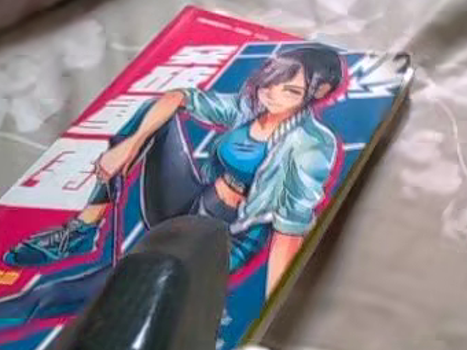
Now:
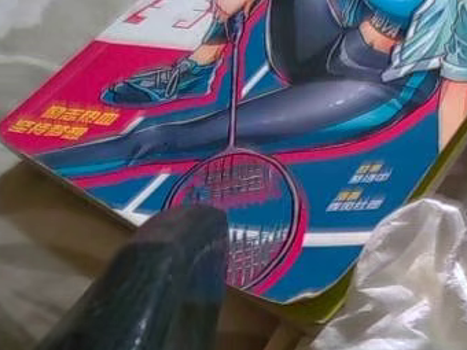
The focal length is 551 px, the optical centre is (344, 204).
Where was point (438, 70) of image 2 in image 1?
[271, 223]
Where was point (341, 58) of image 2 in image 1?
[199, 213]
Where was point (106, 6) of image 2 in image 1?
[5, 163]
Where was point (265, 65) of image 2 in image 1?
[140, 222]
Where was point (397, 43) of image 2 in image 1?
[243, 198]
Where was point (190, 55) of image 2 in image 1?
[78, 215]
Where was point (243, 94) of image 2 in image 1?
[123, 249]
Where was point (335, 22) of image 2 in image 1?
[196, 180]
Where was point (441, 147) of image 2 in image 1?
[267, 297]
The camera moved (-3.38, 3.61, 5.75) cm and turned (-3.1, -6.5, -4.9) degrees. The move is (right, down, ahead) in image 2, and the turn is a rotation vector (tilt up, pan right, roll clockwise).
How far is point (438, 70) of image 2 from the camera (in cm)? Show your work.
In image 1: (271, 223)
Lens distortion: small
Without the rotation = (271, 223) rotated by (3.1, 6.5, 4.9) degrees = (334, 190)
Shift in y = 190 - 70 = 120 px
Pixels from centre = 190 - 204 = -14 px
Depth = (focal length × move down - pixels from centre × move ahead) / shift = (551 × 3.61 - (-14) × 5.75) / 120 = (1989.11 - (-80.5)) / 120 = 2069.61 / 120 = 17.2 cm
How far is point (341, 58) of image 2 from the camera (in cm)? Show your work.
In image 1: (199, 213)
Lens distortion: small
Without the rotation = (199, 213) rotated by (3.1, 6.5, 4.9) degrees = (265, 174)
Shift in y = 174 - 58 = 116 px
Pixels from centre = 174 - 204 = -30 px
Depth = (focal length × move down - pixels from centre × move ahead) / shift = (551 × 3.61 - (-30) × 5.75) / 116 = (1989.11 - (-172.5)) / 116 = 2161.61 / 116 = 18.6 cm
